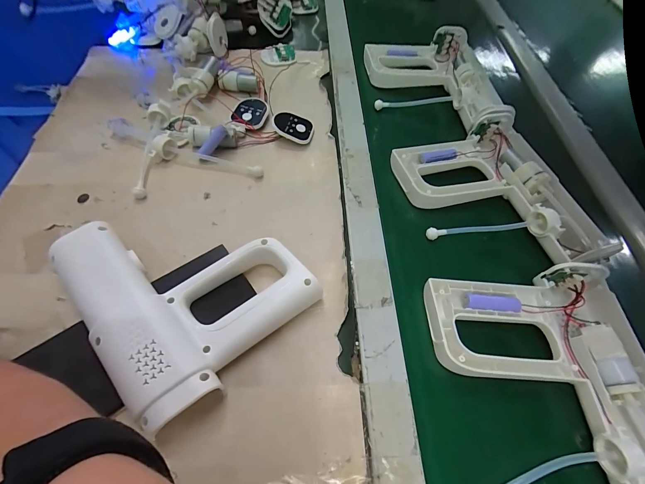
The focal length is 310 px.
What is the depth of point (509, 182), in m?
0.34
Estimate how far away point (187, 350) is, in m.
0.27
